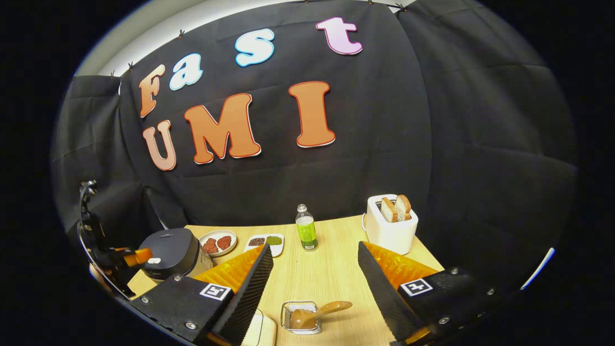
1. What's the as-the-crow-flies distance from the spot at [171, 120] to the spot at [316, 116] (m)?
0.774
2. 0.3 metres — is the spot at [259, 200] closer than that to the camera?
No
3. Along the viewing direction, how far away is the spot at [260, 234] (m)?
0.759
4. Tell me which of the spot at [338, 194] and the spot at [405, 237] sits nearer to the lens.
spot at [405, 237]
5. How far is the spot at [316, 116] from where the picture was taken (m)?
0.709
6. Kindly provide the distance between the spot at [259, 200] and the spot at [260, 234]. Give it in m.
0.187
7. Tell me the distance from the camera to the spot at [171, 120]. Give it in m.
0.703
